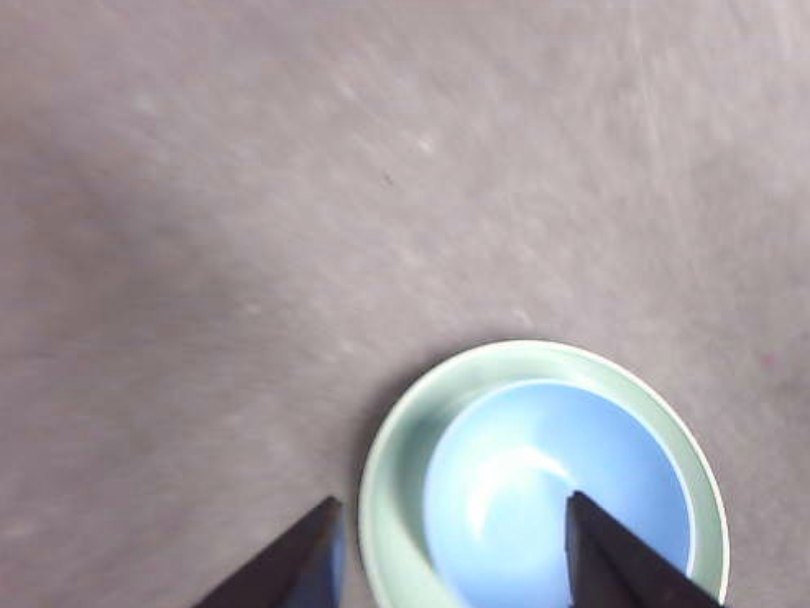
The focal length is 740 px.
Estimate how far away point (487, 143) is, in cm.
51.7
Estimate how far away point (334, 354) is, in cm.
43.1
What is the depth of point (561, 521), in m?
0.416
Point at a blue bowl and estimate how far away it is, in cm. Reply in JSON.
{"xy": [534, 442], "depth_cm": 42.9}
